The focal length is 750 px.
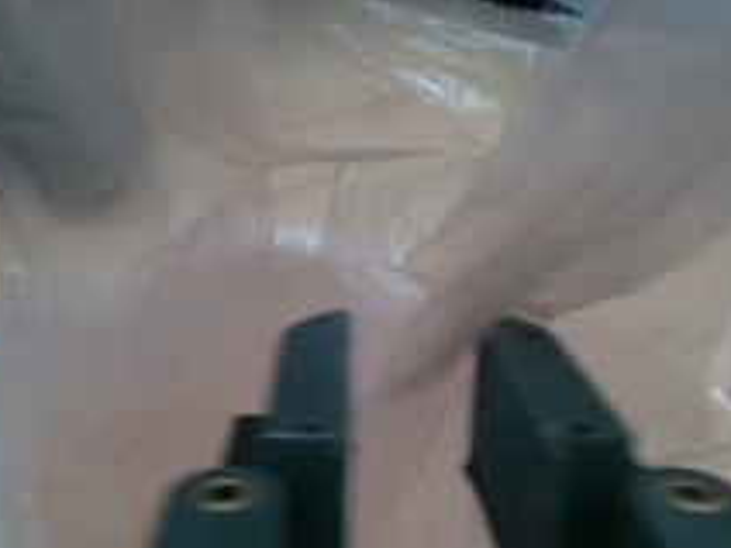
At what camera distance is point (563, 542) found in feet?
0.239

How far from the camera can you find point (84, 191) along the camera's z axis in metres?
0.130

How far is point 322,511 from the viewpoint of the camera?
2.84 inches

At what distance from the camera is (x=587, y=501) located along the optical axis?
0.072m

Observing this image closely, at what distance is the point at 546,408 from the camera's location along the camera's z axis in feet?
0.254
